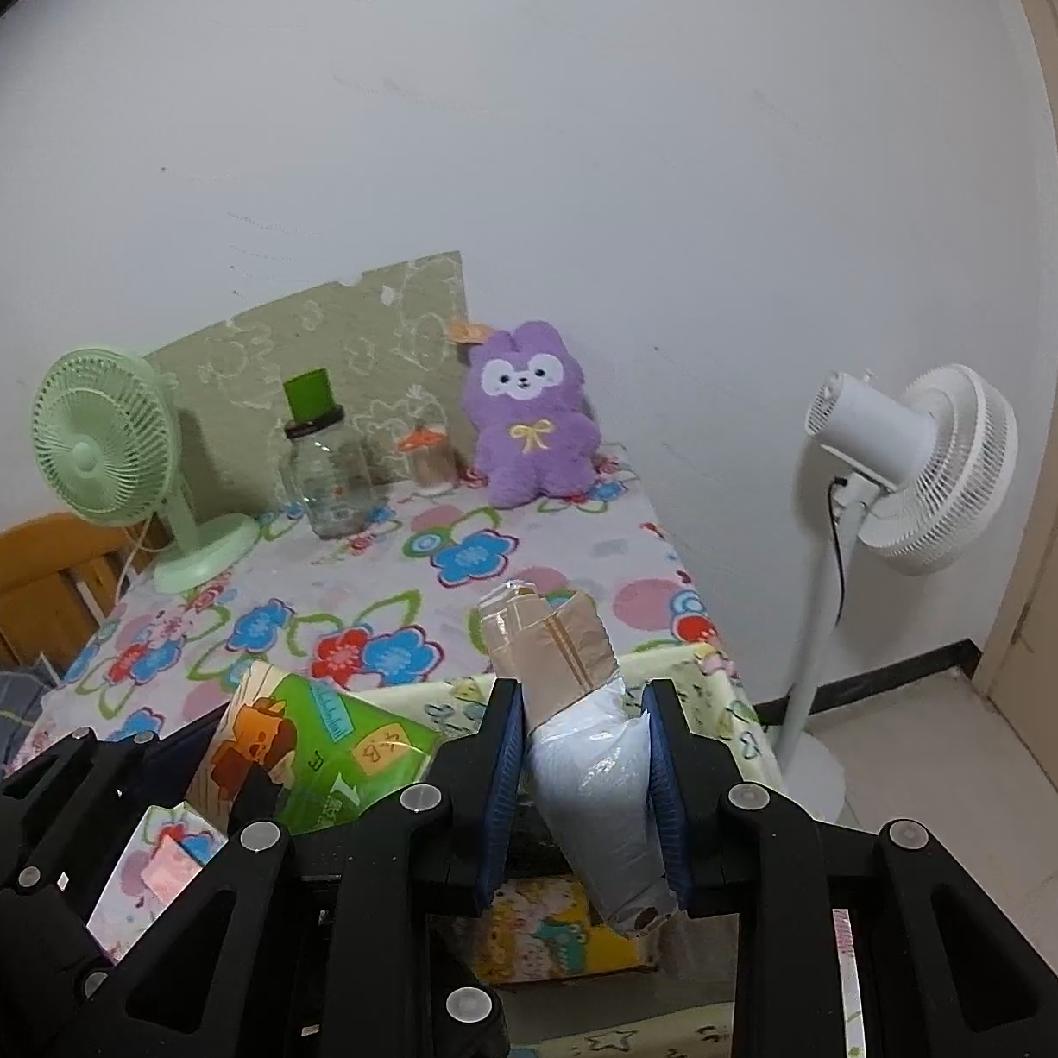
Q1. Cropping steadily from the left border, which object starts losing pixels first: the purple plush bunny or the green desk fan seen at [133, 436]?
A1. the green desk fan

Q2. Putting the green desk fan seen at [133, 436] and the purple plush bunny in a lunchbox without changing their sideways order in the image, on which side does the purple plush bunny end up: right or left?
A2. right

